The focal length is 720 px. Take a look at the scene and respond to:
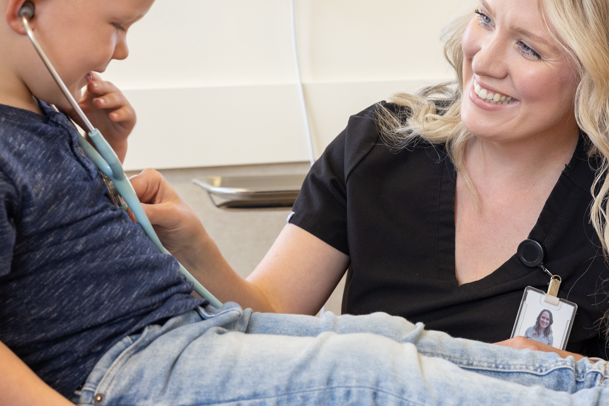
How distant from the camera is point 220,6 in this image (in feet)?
5.16

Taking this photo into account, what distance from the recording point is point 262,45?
5.24ft

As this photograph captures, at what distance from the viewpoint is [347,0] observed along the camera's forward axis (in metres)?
1.61

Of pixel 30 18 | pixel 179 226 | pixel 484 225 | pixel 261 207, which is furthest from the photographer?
pixel 261 207

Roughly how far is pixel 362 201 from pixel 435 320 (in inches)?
8.8

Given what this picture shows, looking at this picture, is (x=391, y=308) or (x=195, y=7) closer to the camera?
(x=391, y=308)

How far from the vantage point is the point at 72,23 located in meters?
0.74

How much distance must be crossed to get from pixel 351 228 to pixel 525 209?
0.29m

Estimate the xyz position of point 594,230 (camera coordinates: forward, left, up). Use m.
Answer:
(1.10, -0.45, -0.04)

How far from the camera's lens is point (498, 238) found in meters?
1.14

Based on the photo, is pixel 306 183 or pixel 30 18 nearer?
pixel 30 18

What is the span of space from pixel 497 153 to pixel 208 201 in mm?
712

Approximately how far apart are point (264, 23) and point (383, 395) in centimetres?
105

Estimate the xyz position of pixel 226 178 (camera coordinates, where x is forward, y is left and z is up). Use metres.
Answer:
(1.55, 0.17, 0.05)

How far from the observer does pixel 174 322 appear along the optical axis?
0.82 m

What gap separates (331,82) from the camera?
1622mm

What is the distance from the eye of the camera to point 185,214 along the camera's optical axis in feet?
3.21

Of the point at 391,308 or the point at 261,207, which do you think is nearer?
the point at 391,308

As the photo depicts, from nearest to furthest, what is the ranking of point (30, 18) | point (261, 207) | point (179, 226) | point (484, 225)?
point (30, 18), point (179, 226), point (484, 225), point (261, 207)

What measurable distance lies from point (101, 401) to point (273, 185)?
0.79m

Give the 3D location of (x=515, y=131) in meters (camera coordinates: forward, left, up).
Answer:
(1.10, -0.33, 0.11)

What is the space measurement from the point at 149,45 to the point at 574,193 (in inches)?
37.3

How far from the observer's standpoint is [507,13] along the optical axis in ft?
3.52
